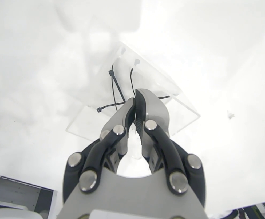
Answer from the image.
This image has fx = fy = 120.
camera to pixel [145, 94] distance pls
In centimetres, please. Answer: Close to 11.3 centimetres.
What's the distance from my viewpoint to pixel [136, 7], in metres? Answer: Somewhere near 0.088 metres.
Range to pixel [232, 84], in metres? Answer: Depth: 0.135 metres.
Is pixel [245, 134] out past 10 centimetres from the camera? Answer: Yep.
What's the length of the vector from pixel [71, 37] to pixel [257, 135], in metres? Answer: Somewhere around 0.291 metres.
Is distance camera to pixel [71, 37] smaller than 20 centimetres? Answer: Yep.
